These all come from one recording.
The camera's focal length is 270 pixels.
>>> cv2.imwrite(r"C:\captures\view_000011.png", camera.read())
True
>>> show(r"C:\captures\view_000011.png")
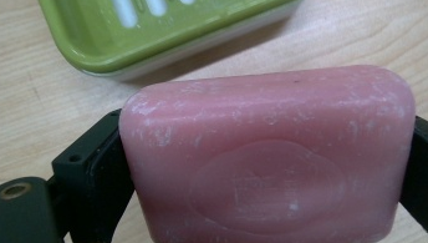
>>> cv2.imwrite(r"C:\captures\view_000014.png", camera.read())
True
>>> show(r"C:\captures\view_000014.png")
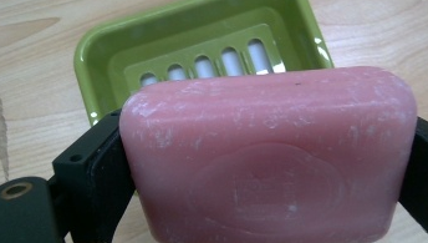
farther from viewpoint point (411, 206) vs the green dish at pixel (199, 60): The green dish at pixel (199, 60)
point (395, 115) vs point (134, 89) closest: Point (395, 115)
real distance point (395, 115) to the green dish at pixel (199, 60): 12.1 centimeters
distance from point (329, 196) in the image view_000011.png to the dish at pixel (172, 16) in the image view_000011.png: 12.4 centimeters
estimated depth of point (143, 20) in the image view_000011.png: 15.2 centimeters
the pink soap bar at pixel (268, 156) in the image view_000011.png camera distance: 6.9 centimeters
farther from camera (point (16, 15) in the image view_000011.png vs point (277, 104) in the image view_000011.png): Point (16, 15) in the image view_000011.png
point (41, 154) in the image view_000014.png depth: 17.5 centimeters
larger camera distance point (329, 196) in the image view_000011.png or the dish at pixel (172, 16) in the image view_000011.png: The dish at pixel (172, 16) in the image view_000011.png
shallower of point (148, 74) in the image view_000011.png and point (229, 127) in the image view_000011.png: Point (229, 127) in the image view_000011.png
